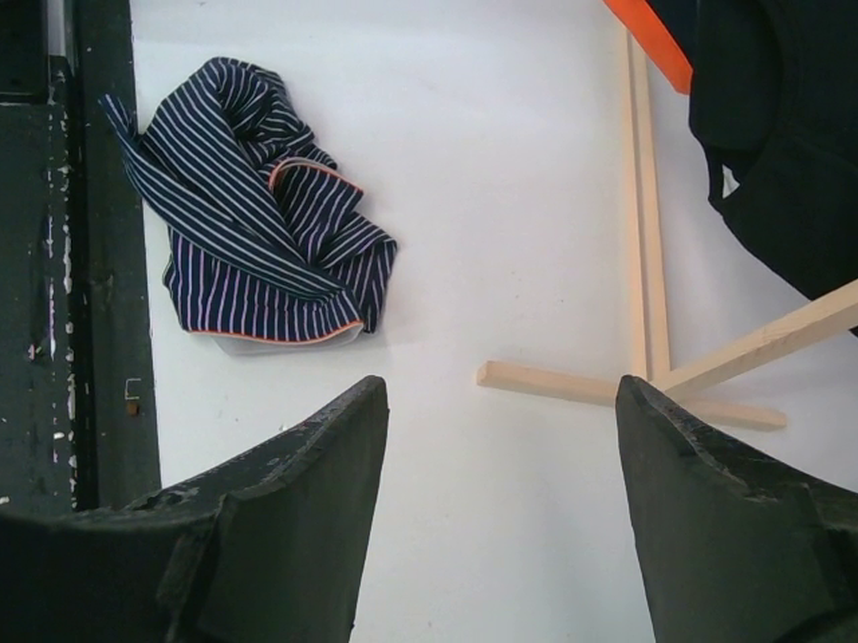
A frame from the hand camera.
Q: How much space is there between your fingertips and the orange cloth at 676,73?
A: 33.6 cm.
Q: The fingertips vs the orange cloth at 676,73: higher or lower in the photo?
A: Lower.
